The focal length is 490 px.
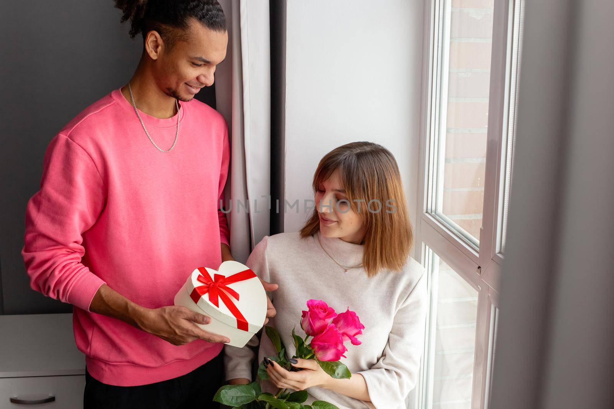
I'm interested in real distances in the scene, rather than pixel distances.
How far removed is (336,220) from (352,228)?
5cm

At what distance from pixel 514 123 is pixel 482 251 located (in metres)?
0.29

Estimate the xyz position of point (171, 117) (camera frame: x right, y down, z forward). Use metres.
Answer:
(-0.36, -0.23, 1.29)

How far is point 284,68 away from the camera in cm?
140

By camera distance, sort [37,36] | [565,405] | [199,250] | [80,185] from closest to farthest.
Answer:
[565,405], [80,185], [199,250], [37,36]

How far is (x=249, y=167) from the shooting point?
1.45 meters

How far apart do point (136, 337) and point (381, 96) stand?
37.9 inches

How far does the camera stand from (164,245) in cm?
126

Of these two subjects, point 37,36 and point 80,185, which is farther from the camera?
point 37,36

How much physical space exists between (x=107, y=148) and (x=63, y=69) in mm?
892

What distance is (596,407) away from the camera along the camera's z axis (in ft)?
1.31

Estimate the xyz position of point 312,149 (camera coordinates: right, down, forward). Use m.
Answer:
(0.02, -0.16, 1.45)

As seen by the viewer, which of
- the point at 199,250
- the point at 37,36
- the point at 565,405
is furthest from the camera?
the point at 37,36

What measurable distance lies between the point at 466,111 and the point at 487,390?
26.6 inches

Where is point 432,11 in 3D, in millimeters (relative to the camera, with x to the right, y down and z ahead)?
(360, -556, 1413)

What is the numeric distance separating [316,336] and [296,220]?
1.87 feet

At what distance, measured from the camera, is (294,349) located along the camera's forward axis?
128 centimetres

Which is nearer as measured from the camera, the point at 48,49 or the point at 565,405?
the point at 565,405

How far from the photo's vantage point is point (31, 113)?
6.07 feet

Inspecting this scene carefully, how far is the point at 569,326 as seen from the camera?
1.32 ft

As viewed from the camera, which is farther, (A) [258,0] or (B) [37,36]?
(B) [37,36]

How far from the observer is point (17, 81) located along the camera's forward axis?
182cm

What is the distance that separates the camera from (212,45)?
1163 millimetres
